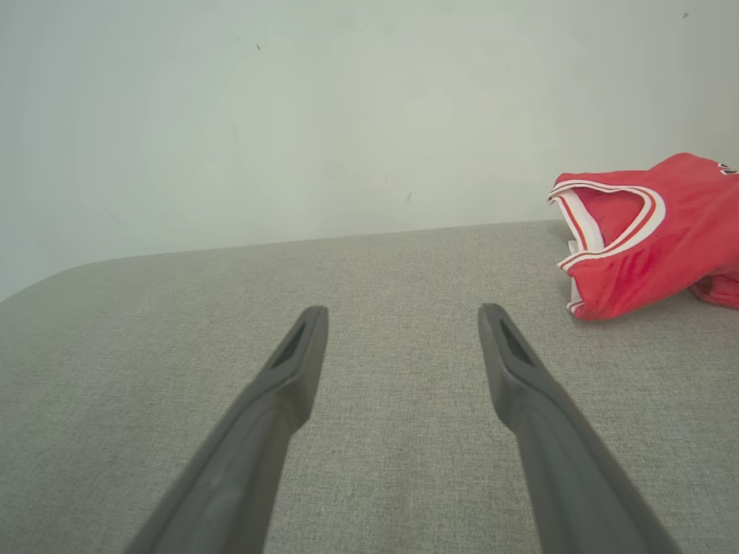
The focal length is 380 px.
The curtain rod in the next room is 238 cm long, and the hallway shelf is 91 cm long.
Question: Next: depth of the spot at pixel x=352, y=30 minus depth of the garment at pixel x=715, y=231. Answer in cm. Answer in a sentence.
Answer: Relative to the camera, the spot at pixel x=352, y=30 is deeper than the garment at pixel x=715, y=231 by 33.7cm.

Question: Give me the range from the camera to the spot at pixel x=600, y=187. Answer in cm. Answer in a sentence.
Answer: In this image, the depth of the spot at pixel x=600, y=187 is roughly 32.8cm.

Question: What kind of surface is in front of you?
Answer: A flat grey surface with a woven look

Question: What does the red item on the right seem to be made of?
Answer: It seems to be made of soft fabric, like a sports jersey.

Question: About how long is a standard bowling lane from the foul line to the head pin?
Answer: About 18 metres (60 feet)

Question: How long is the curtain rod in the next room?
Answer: 238 cm

Question: Is the spot at pixel x=62, y=24 or is the spot at pixel x=570, y=328 the farther one from the camera? Answer in a sentence.
Answer: Of the spot at pixel x=62, y=24 and the spot at pixel x=570, y=328, the more distant from the viewpoint is the spot at pixel x=62, y=24.

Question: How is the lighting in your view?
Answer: The lighting is soft and fairly even, with no harsh shadows.

